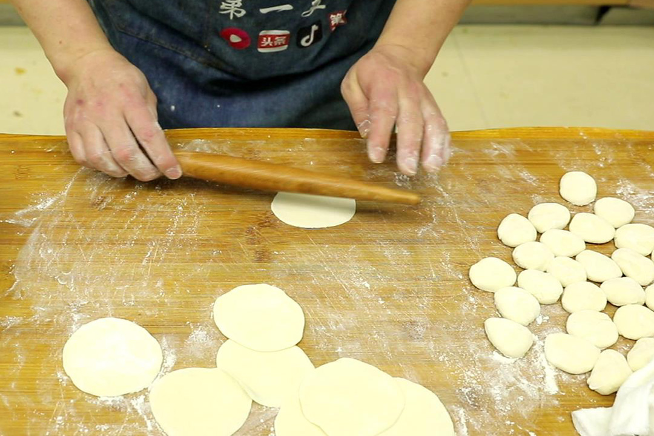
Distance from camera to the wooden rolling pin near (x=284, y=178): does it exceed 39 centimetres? yep
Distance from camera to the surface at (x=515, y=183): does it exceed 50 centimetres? yep
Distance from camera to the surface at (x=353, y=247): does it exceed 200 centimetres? nope
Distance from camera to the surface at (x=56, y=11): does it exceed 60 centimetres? yep
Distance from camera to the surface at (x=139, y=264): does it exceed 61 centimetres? yep
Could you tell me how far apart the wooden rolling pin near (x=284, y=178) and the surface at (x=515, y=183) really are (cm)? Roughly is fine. approximately 25 centimetres
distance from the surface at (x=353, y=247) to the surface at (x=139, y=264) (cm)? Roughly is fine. approximately 21 centimetres
